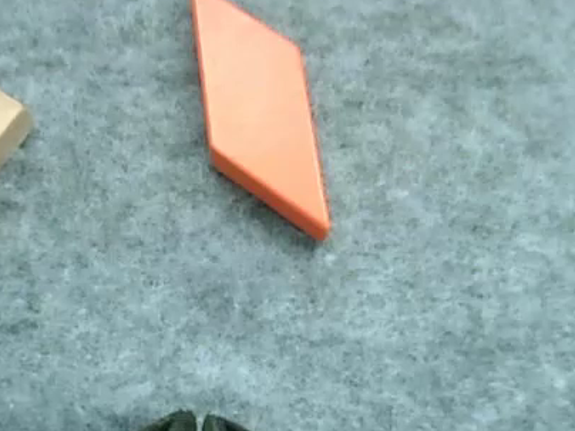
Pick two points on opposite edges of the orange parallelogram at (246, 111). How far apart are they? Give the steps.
True size ≈ 2.5 cm
Edges: (207, 118), (309, 101)
Size in the image = √((309 − 207)² + (118 − 101)²) = 103 px
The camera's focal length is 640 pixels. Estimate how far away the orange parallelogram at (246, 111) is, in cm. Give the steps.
Distance from the camera = focal length × true size ÷ size in the image = 640 × 2.5 ÷ 103 = 15.5 cm
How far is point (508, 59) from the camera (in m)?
0.167
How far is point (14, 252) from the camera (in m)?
0.156
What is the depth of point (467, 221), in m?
0.155
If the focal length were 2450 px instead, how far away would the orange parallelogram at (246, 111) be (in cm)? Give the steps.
Distance from the camera = focal length × true size ÷ size in the image = 2450 × 2.5 ÷ 103 = 59.5 cm
